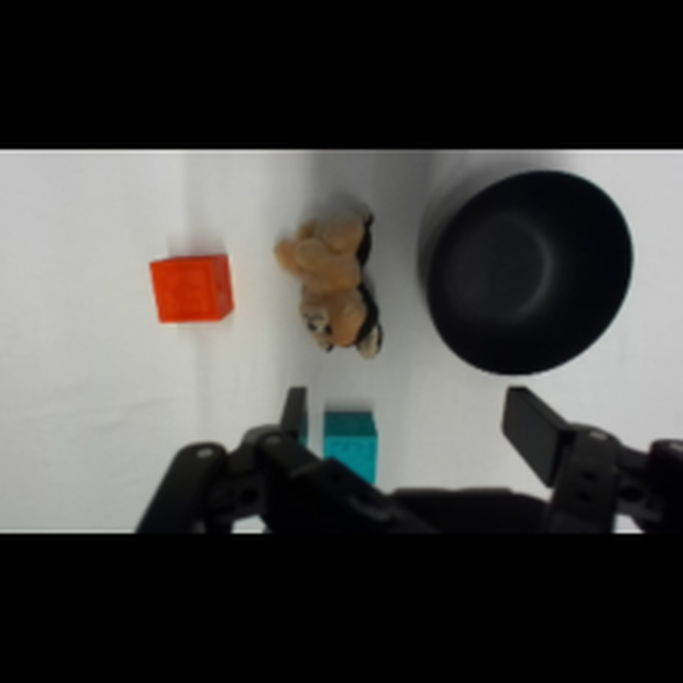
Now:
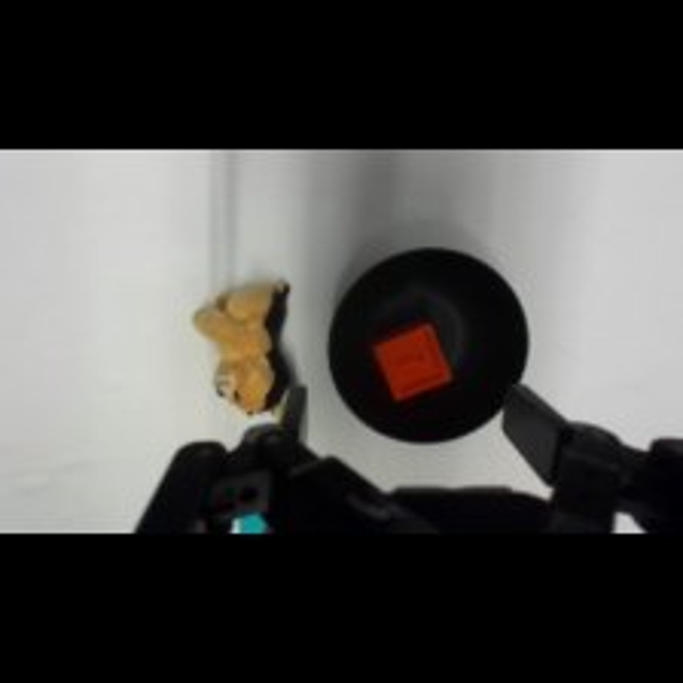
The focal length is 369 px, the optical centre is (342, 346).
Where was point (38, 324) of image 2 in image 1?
[106, 258]
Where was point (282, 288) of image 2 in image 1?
[367, 217]
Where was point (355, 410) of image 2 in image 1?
[449, 342]
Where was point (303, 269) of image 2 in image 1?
[388, 197]
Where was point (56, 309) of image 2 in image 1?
[124, 241]
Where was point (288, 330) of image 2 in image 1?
[369, 263]
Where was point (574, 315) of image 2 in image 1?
[665, 246]
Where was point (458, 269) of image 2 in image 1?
[564, 194]
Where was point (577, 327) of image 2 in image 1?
[667, 259]
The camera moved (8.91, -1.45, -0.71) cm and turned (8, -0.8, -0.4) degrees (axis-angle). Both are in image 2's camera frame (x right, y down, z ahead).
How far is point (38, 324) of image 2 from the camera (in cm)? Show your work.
Same point in image 1: (106, 258)
Lens distortion: small
With the camera's turn undone = (106, 258) rotated by (-8, 0.8, 0.4) degrees = (119, 310)
Shift in x = 119 - 38 = 81 px
Pixels from centre = 119 - 342 = -223 px
Depth = (focal length × move right - pixels from centre × move ahead) / shift = (369 × 8.91 - (-223) × (-0.71)) / 81 = (3287.79 - 158.33) / 81 = 3129.46 / 81 = 38.6 cm
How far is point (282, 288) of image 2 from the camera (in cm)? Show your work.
Same point in image 1: (367, 217)
Lens distortion: small
With the camera's turn undone = (367, 217) rotated by (-8, 0.8, 0.4) degrees = (372, 273)
Shift in x = 372 - 282 = 90 px
Pixels from centre = 372 - 342 = 30 px
Depth = (focal length × move right - pixels from centre × move ahead) / shift = (369 × 8.91 - 30 × (-0.71)) / 90 = (3287.79 - (-21.3)) / 90 = 3309.09 / 90 = 36.8 cm
